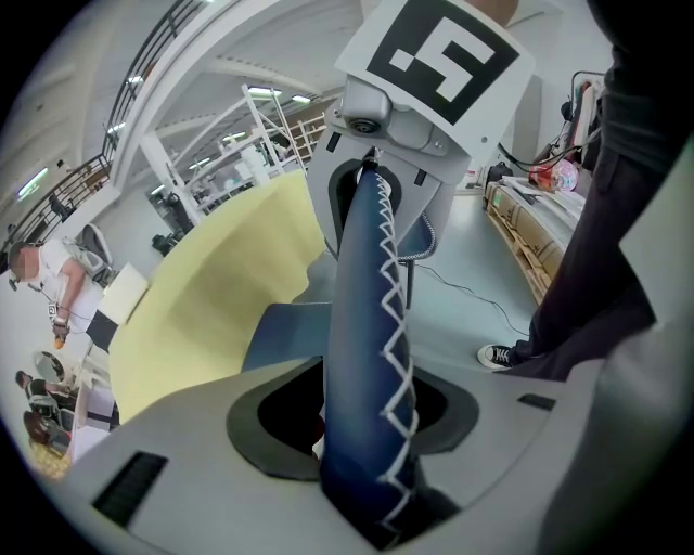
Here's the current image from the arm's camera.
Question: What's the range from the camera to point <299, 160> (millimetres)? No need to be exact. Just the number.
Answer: 2004

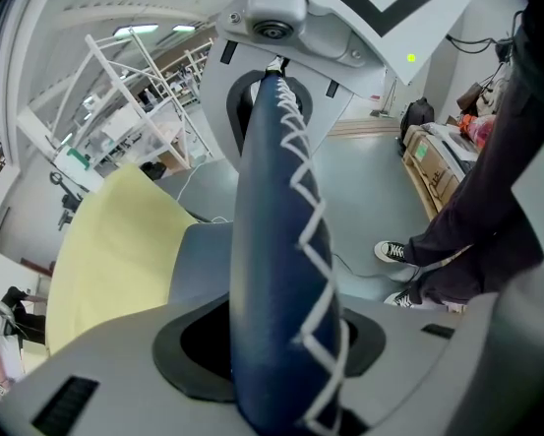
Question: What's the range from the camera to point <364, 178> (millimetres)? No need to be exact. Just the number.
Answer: 946

